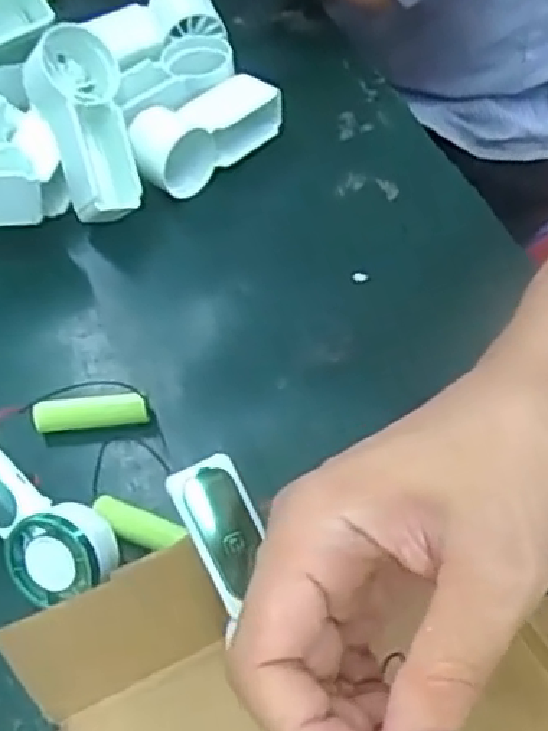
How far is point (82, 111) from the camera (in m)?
0.416
